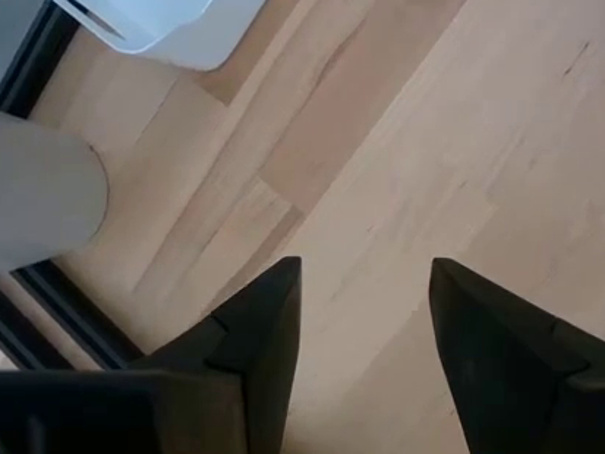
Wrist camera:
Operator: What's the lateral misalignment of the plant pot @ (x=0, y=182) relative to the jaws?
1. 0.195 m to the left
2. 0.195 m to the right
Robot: 1
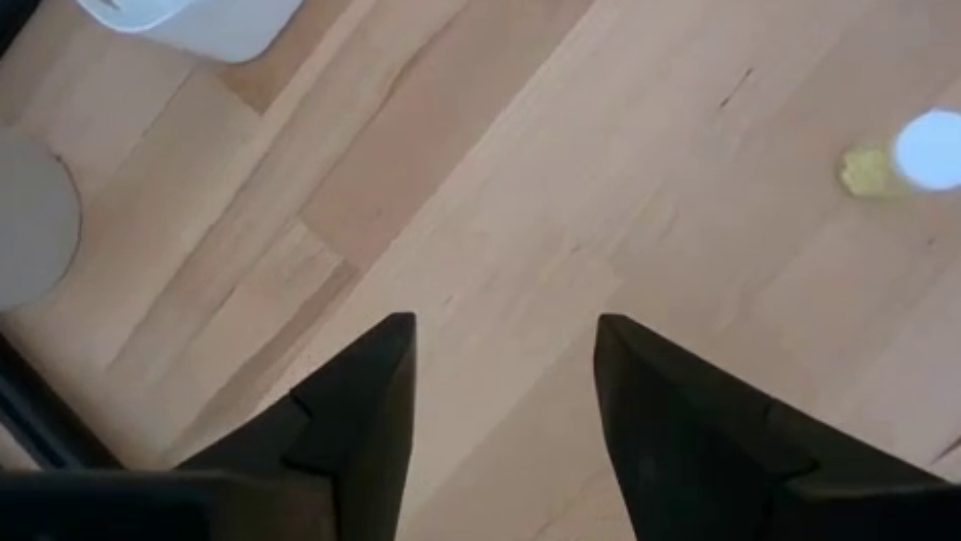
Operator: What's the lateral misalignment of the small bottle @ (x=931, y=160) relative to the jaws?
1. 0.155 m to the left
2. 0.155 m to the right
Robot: 2
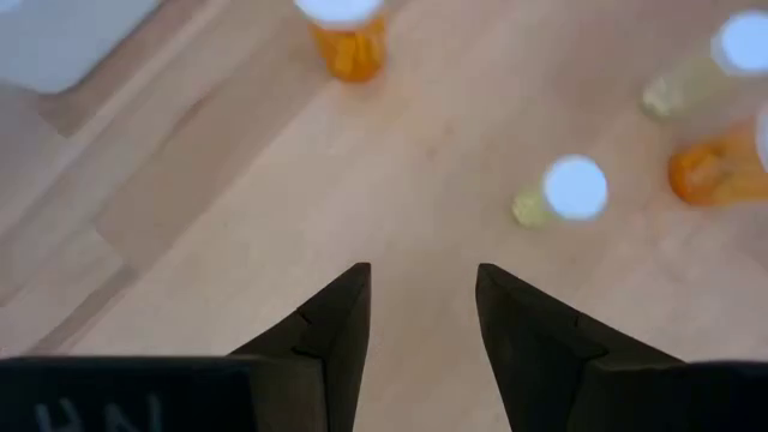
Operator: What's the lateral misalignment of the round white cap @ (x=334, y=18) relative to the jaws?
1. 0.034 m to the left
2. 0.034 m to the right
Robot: 1
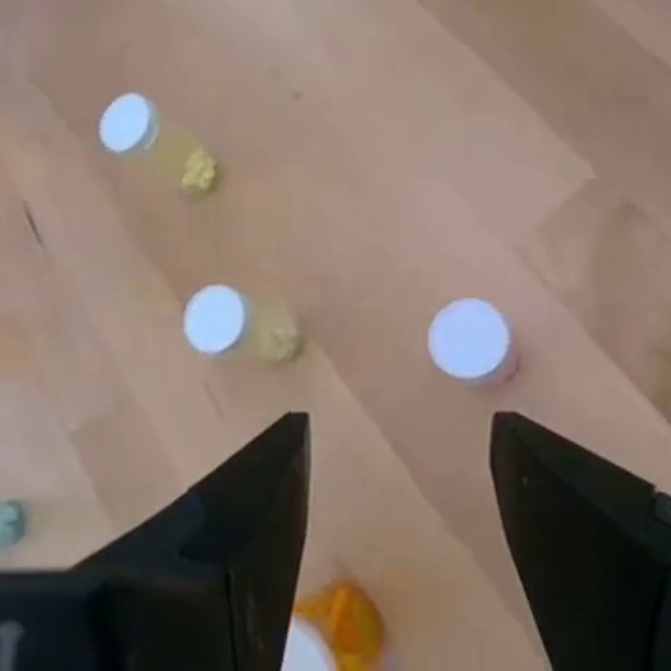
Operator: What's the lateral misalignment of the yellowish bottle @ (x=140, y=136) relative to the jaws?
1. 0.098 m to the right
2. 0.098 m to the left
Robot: 2
